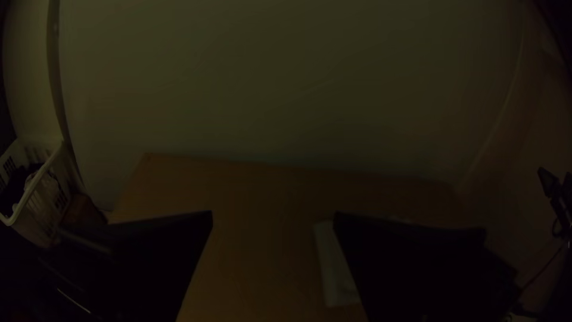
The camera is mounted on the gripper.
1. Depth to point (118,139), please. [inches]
Approximately 18.6 inches.
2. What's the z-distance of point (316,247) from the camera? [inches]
Approximately 15.6 inches.
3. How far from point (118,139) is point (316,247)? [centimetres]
Approximately 59.7 centimetres.
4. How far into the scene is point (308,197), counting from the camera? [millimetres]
Approximately 518 millimetres.
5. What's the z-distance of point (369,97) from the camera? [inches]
Approximately 18.7 inches.
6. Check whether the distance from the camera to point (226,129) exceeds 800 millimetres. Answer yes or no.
No.
